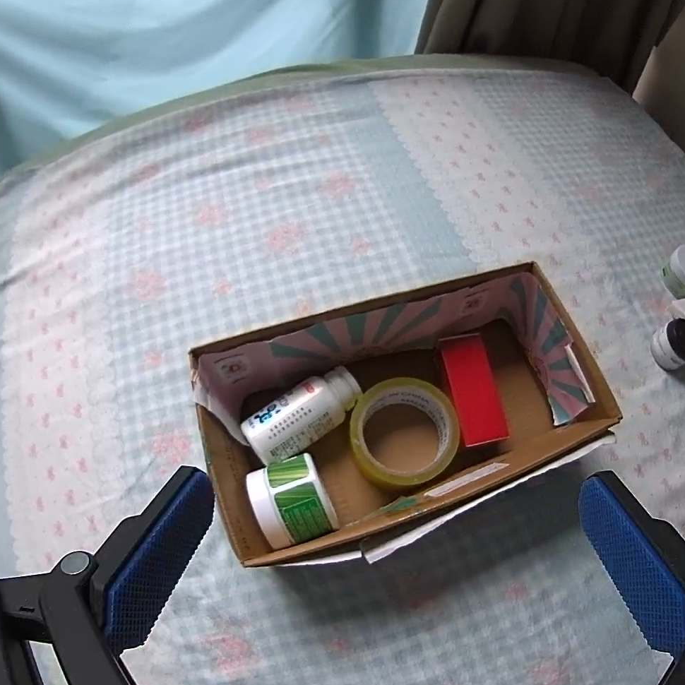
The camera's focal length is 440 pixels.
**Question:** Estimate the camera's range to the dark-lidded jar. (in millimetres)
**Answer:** 429 millimeters

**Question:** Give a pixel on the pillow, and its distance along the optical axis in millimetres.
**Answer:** pillow not visible

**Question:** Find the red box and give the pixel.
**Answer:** column 471, row 390

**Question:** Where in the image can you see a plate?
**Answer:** not in frame

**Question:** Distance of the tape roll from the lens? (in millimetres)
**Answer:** 400 millimeters

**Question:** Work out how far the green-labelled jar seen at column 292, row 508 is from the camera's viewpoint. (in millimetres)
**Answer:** 301 millimeters

